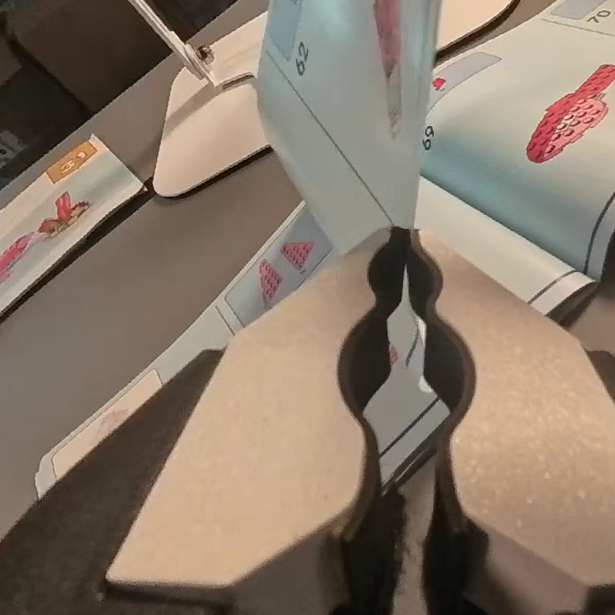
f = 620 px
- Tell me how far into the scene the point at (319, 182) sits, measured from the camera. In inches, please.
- about 6.6 in
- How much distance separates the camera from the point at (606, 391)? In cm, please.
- about 8.2 cm
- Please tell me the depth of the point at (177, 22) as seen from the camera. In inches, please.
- about 111.4 in
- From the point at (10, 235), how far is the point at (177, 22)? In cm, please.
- about 268.7 cm
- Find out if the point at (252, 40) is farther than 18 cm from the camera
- yes
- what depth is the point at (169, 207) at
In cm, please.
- about 35.4 cm
